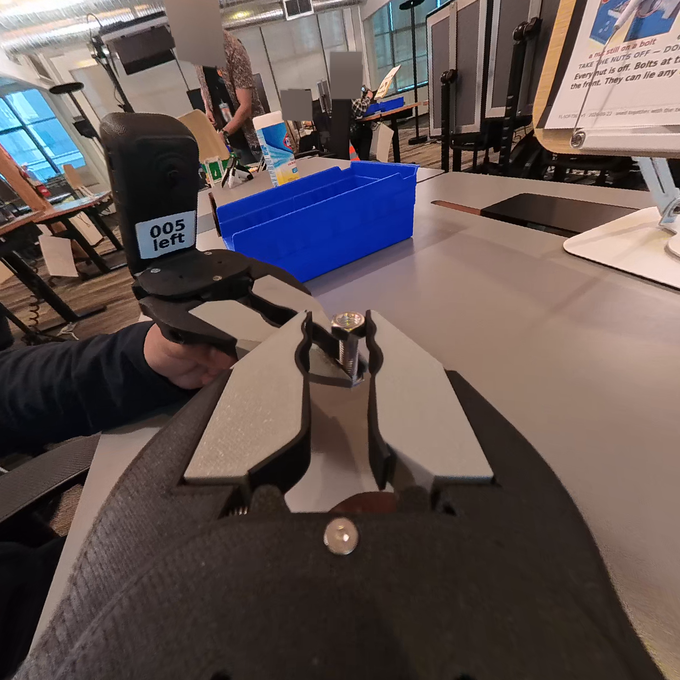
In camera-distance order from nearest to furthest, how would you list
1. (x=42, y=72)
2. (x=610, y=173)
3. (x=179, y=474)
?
1. (x=179, y=474)
2. (x=610, y=173)
3. (x=42, y=72)

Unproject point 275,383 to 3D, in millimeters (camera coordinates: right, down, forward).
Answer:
(-20, 13, 88)

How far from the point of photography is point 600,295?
27.3 centimetres

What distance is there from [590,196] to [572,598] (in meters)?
0.594

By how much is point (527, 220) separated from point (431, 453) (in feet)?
1.603

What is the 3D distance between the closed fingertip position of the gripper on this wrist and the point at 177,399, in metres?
0.221

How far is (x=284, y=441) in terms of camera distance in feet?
0.231

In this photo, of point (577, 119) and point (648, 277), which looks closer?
point (577, 119)

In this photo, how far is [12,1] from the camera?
3531mm

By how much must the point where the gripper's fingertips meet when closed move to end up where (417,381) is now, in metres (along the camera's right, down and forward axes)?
(0.025, 0.028, -0.063)

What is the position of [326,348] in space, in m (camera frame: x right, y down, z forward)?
(-0.008, 0.005, 0.163)

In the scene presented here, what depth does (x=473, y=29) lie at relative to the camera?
2.508 feet

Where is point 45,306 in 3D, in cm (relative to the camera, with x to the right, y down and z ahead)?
(-314.9, -35.8, 305.4)

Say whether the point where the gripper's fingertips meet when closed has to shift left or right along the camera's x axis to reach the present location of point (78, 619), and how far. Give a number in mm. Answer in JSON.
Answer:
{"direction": "left", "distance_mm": 39}

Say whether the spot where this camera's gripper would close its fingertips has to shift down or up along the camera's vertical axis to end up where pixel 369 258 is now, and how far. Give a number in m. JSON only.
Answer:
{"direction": "up", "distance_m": 0.115}

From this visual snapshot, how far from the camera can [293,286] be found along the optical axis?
0.655 feet

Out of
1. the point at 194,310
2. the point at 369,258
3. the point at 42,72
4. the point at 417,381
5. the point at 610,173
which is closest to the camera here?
the point at 417,381

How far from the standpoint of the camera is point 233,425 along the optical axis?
0.244 ft

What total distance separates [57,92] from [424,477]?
580.9 centimetres

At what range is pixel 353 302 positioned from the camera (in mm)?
363

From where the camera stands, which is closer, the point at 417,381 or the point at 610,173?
the point at 417,381

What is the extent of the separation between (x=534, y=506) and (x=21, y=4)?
6810 millimetres

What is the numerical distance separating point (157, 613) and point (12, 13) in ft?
22.435

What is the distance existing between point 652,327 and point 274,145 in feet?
2.901

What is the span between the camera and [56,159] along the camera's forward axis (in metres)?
4.885

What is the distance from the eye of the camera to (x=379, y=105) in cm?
395.7

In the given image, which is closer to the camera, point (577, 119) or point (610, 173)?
point (577, 119)
